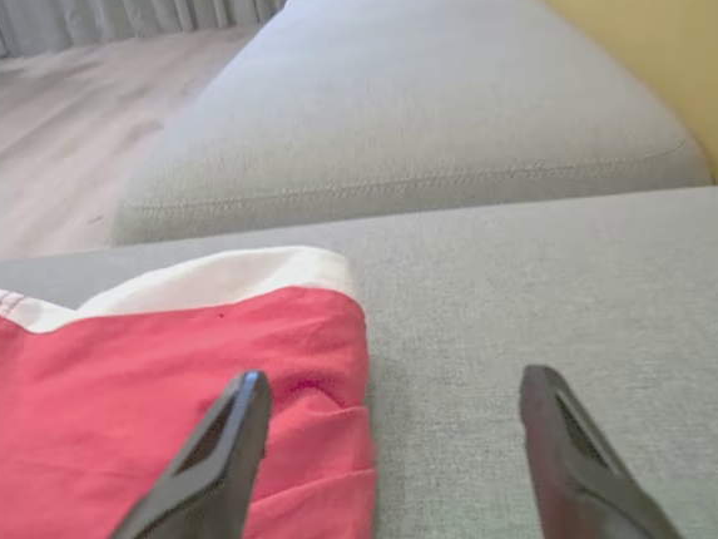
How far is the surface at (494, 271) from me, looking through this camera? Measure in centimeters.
30.5
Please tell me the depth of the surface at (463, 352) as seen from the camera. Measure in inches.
9.8
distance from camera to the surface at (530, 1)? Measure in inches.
41.9
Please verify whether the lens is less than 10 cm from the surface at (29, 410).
No.
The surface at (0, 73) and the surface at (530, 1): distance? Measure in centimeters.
305.7
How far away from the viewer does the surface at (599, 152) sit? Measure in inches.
21.2
